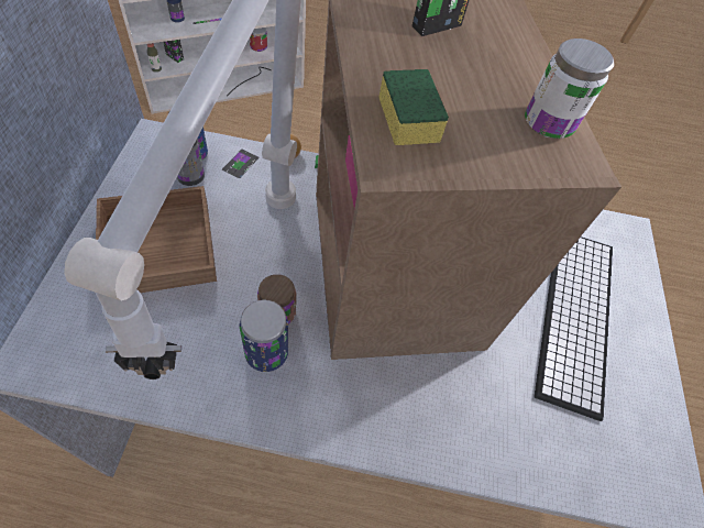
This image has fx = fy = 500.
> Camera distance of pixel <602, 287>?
112.8 centimeters
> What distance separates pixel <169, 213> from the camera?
113.2 centimeters
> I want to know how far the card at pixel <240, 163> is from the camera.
124.0 centimeters
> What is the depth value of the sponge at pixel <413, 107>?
59.7 centimeters
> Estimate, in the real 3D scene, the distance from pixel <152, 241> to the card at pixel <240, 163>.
29.8 centimeters
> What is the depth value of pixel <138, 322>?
60.4 centimeters
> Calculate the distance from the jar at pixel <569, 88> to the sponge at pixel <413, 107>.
18.0 centimeters
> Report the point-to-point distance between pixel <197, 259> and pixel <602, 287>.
89.1 centimeters
